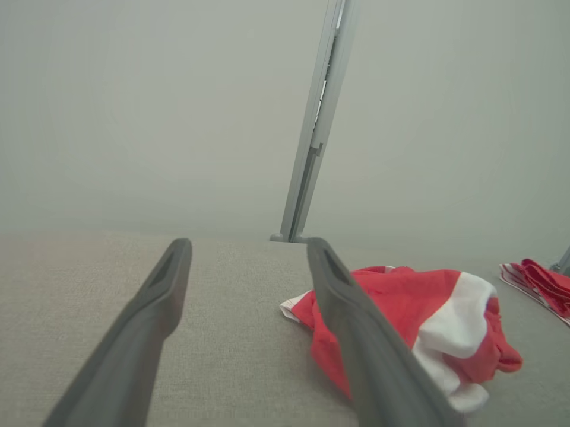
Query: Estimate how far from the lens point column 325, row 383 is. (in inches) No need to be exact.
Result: 10 in.
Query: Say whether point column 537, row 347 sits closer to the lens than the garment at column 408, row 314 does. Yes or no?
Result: No.
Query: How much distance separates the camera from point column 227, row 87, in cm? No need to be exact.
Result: 66 cm.
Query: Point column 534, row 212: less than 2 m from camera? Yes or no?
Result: Yes.
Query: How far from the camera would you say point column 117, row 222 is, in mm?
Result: 726 mm.
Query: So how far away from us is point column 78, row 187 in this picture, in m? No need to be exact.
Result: 0.67 m.
